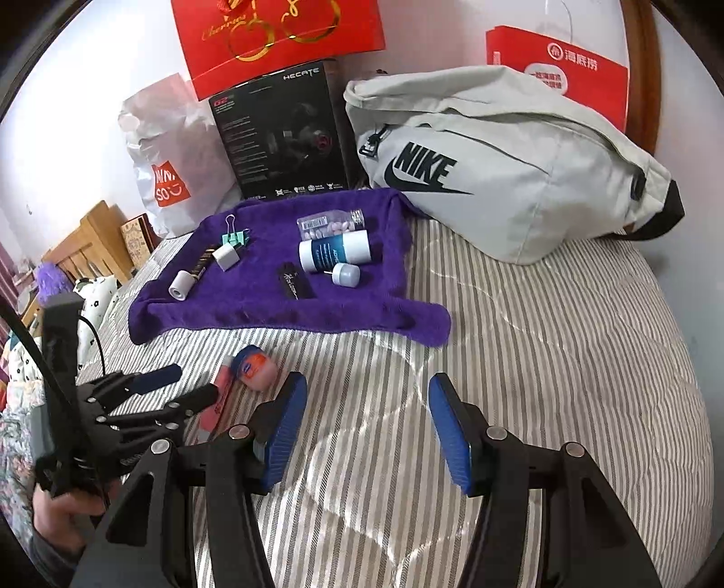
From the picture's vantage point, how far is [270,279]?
0.312 meters

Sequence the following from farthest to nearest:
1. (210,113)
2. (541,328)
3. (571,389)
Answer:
(210,113)
(541,328)
(571,389)

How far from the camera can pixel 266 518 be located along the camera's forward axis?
150 mm

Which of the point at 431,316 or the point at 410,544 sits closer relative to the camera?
the point at 410,544

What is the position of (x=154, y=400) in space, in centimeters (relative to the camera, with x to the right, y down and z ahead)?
(-23.4, 10.1, 22.7)

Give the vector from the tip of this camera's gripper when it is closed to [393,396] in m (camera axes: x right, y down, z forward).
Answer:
(0.018, 0.032, 0.077)

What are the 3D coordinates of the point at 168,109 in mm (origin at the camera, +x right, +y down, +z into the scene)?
(-322, -322, 273)

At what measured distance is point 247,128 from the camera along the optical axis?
1.150 feet

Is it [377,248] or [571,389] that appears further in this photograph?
[377,248]

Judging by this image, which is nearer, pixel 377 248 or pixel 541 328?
pixel 541 328

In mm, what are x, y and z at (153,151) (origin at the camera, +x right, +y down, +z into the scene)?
(-339, -247, 288)

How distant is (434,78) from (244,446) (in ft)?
1.196

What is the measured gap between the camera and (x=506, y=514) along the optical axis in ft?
0.146

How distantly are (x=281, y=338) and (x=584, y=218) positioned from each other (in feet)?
1.048

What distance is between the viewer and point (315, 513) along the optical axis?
152mm

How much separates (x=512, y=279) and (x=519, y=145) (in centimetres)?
13.8

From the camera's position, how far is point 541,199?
19.8 cm

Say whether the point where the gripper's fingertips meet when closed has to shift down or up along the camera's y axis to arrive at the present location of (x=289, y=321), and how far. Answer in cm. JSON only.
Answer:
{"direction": "up", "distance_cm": 2.4}

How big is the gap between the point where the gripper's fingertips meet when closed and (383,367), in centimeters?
9.6

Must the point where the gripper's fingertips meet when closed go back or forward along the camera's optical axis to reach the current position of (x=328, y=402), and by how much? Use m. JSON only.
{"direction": "forward", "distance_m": 0.081}

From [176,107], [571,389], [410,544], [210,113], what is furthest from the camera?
[210,113]

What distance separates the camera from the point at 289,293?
27.6 cm

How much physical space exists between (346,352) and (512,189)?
21.1 centimetres

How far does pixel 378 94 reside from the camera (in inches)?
10.59

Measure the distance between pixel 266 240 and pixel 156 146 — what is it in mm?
259

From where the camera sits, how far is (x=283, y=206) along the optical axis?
380 millimetres

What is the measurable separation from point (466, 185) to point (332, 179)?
0.811 ft
